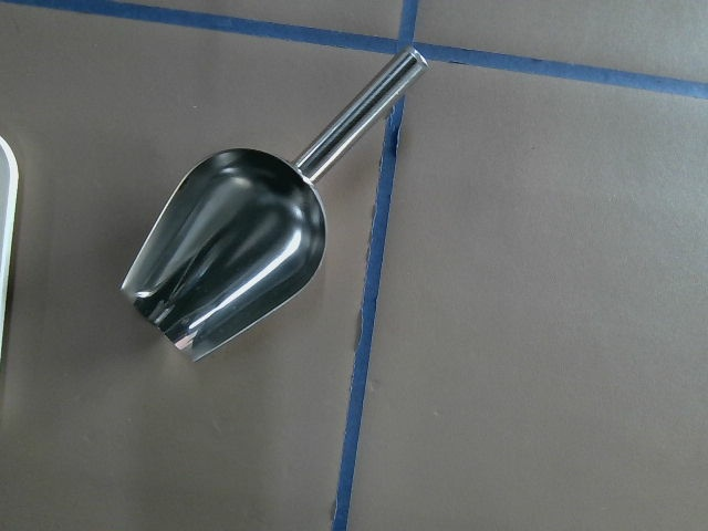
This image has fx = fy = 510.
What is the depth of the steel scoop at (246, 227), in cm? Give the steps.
Physical size: about 23.5 cm
Edges: (152, 322), (419, 56)
Size in the image = sqrt((419 - 152)^2 + (322 - 56)^2) = 377 px
Distance = focal length * physical size / size in the image = 510 * 23.5 / 377 = 31.8 cm
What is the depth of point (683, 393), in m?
0.359
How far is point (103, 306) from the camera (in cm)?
35.0
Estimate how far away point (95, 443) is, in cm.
35.6
